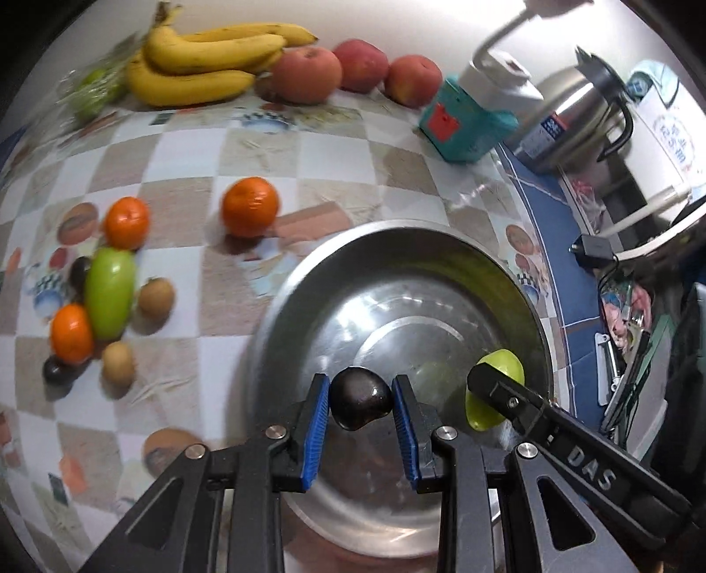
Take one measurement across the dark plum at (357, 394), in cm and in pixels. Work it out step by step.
Physical size ≈ 2.7 cm
Opposite edges: (344, 368), (370, 421)
Size in pixels = √((370 - 344)² + (421 - 368)²) = 59 px
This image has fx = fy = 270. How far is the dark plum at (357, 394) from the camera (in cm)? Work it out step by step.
Depth = focal length · physical size / size in pixels = 270 · 2.7 / 59 = 12.4 cm
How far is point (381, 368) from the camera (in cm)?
17.7
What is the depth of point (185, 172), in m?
0.163
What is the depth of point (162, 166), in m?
0.157
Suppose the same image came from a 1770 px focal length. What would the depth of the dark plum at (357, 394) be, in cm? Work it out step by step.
Depth = focal length · physical size / size in pixels = 1770 · 2.7 / 59 = 81.0 cm
